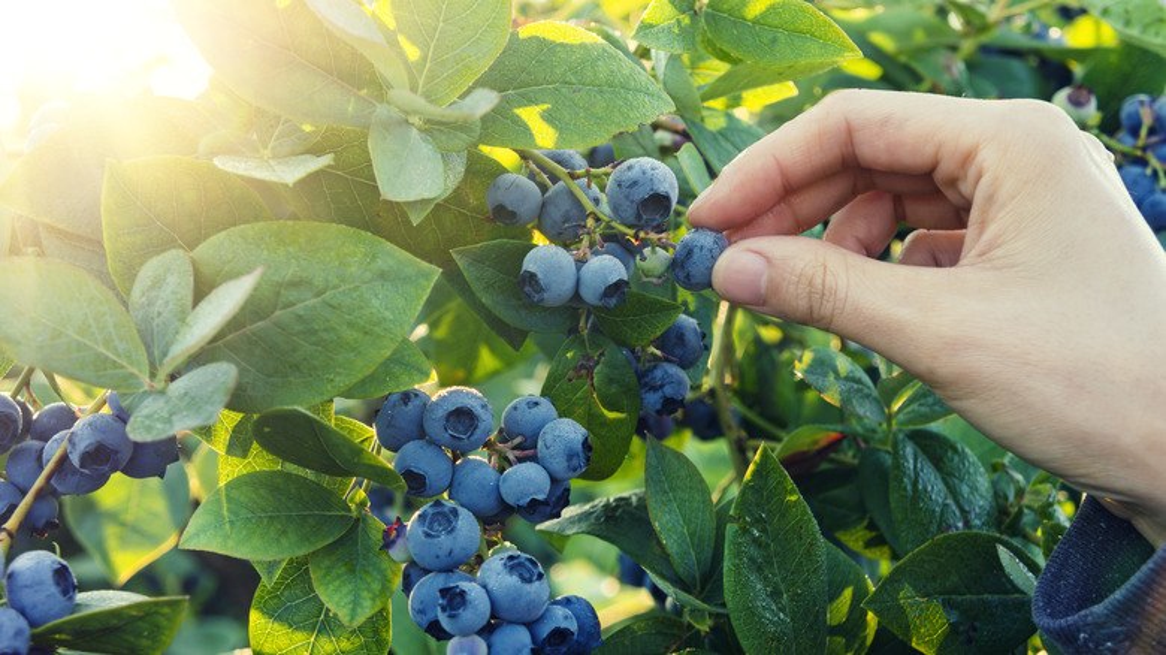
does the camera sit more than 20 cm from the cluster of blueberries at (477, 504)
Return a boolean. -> True
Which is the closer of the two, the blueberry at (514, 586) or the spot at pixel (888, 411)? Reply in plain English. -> Looking at the blueberry at (514, 586) and the spot at pixel (888, 411), the camera sits closer to the blueberry at (514, 586).
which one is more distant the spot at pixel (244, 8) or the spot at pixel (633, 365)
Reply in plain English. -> Seen from the camera, of the spot at pixel (244, 8) and the spot at pixel (633, 365) the further one is the spot at pixel (633, 365).
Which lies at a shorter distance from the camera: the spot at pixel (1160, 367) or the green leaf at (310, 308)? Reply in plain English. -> In the depth comparison of the spot at pixel (1160, 367) and the green leaf at (310, 308), the closer one is the green leaf at (310, 308).
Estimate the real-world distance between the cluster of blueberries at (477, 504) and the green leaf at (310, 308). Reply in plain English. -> In the real scene, the cluster of blueberries at (477, 504) and the green leaf at (310, 308) are separated by 7.0 cm, point to point.
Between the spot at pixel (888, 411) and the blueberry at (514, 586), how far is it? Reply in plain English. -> The blueberry at (514, 586) and the spot at pixel (888, 411) are 17.5 cm apart.
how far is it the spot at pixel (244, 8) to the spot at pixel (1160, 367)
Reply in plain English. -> Taking depth into account, the spot at pixel (244, 8) and the spot at pixel (1160, 367) are 24.4 cm apart.
